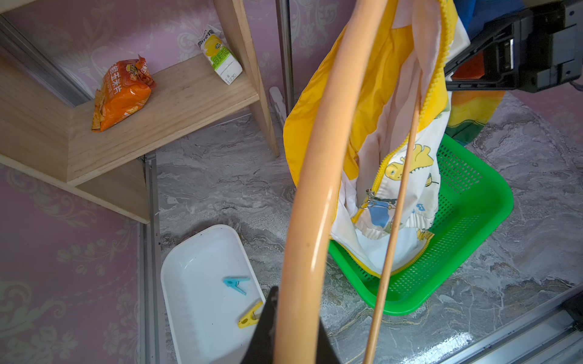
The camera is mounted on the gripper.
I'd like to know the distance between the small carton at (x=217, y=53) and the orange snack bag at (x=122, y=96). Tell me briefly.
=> Estimated: 18.8 centimetres.
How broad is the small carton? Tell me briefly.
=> That'd be about 4.3 centimetres.
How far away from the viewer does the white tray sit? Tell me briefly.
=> Estimated at 42.6 centimetres.
